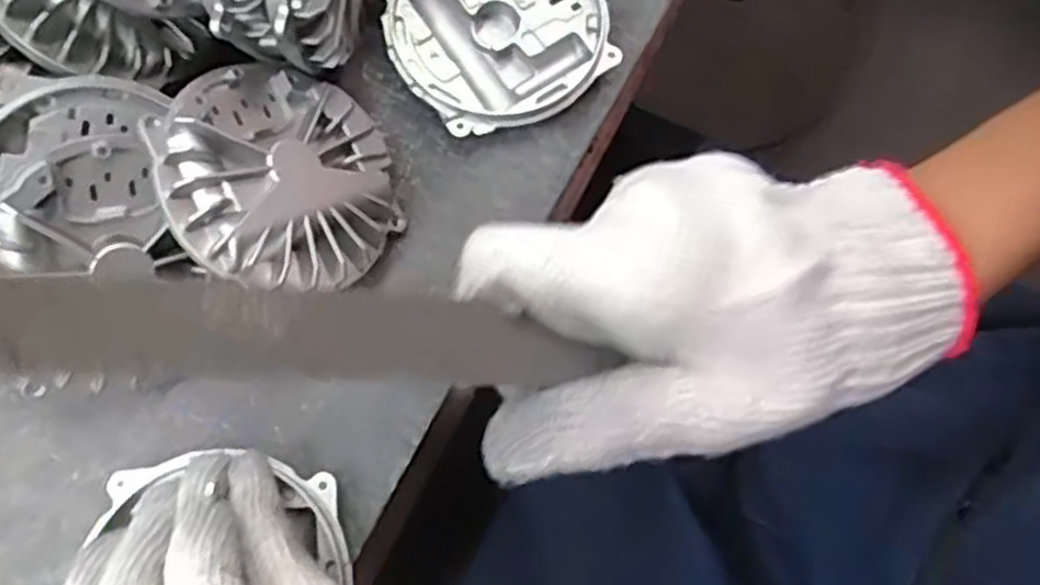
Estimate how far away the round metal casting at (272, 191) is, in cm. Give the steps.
Opposite edges: (152, 179), (394, 179)
True size: about 10.6 cm
Size in pixels = 394 - 152 = 242 px
Focal length: about 860 px
Distance from the camera = focal length * true size / size in pixels = 860 * 10.6 / 242 = 37.7 cm
